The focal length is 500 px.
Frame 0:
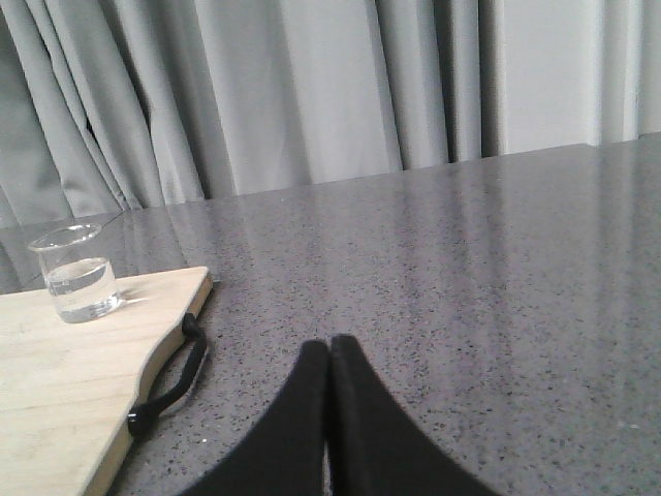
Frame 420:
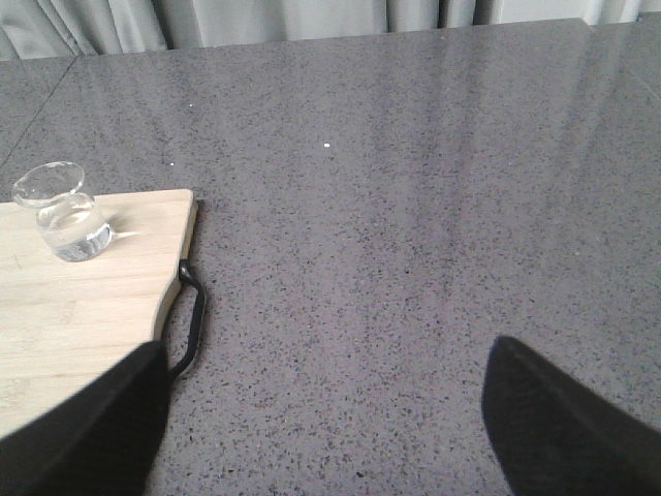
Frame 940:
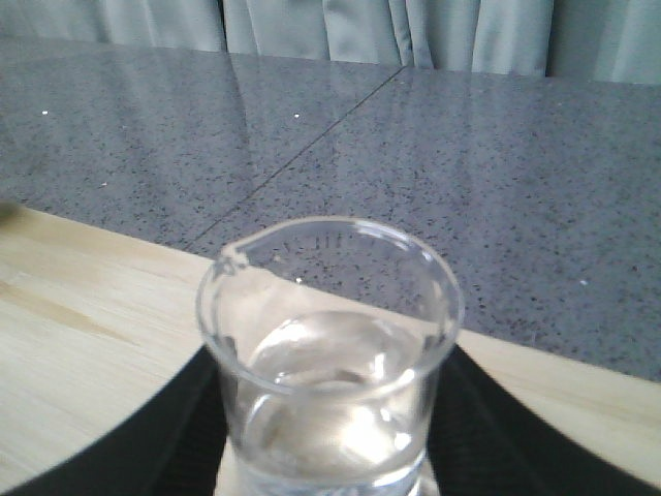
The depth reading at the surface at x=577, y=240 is 0.231 m.
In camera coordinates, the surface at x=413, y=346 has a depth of 0.117 m.
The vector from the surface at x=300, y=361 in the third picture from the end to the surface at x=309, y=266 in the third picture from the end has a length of 0.349 m.
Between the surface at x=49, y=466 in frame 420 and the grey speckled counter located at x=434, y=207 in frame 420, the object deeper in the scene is the grey speckled counter located at x=434, y=207 in frame 420.
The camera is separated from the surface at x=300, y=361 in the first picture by 0.101 m.
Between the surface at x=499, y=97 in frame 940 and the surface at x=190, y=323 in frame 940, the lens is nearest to the surface at x=190, y=323 in frame 940.
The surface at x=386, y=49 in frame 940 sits 0.464 m from the camera.
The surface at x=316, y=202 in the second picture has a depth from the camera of 0.446 m.
